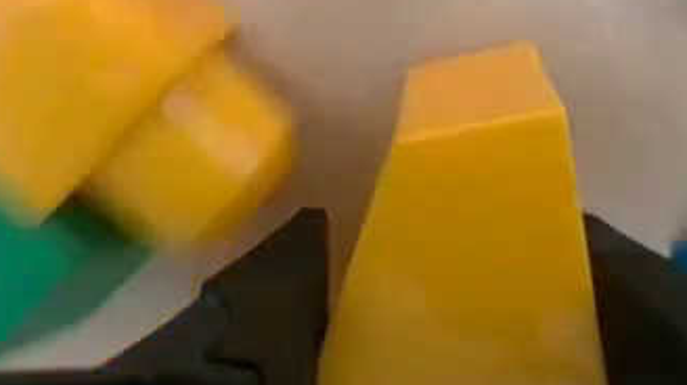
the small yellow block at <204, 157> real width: 1.1 inches
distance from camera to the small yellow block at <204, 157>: 3.6 inches
